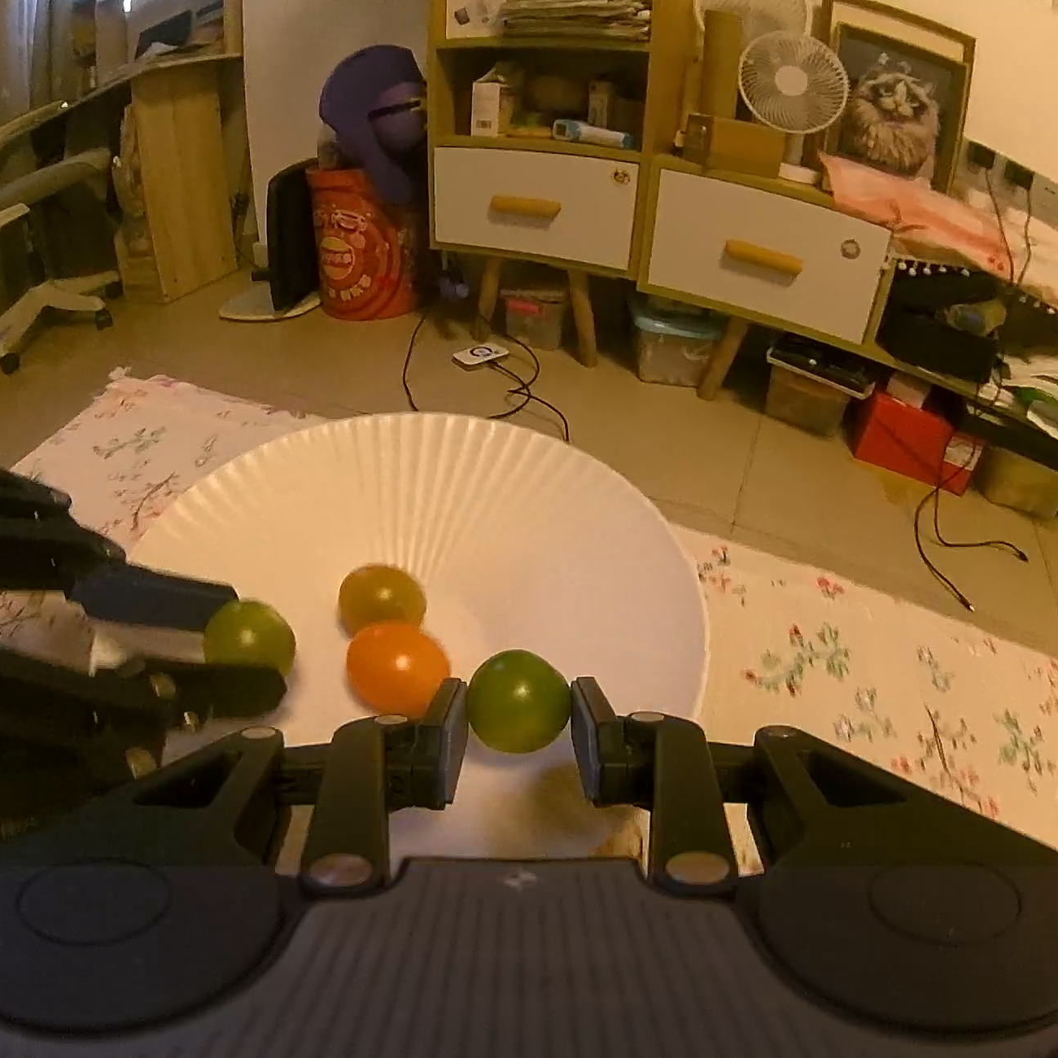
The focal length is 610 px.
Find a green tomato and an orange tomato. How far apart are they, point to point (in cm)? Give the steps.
Green tomato: pixel (520, 703), depth ≈ 14.5 cm
Orange tomato: pixel (398, 666), depth ≈ 18.9 cm
Difference in the image plane ≈ 3.9 cm
Depth difference = 18.9 - 14.5 = 4.4 cm
Straight-line distance = √(difference in the image plane² + depth difference²) = √(3.9² + 4.4²) = 5.9 cm
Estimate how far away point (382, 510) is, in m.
0.25
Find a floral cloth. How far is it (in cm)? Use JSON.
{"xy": [913, 718], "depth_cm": 20.0}
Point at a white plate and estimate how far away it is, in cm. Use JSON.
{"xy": [529, 545], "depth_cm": 24.0}
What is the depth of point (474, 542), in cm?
24.8
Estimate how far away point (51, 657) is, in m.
0.20
